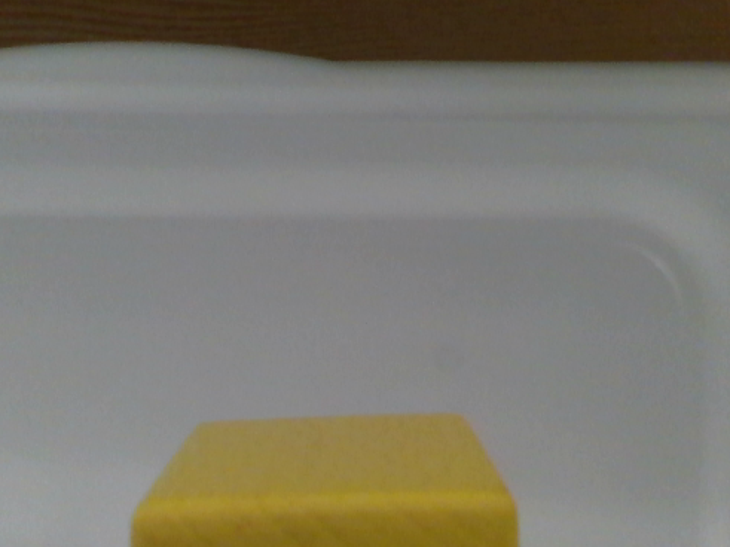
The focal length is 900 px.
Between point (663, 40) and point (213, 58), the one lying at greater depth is point (663, 40).
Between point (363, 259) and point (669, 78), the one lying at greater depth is point (363, 259).
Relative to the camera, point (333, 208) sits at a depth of 430mm.
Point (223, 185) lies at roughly 426mm from the camera.
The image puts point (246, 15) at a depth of 431mm.
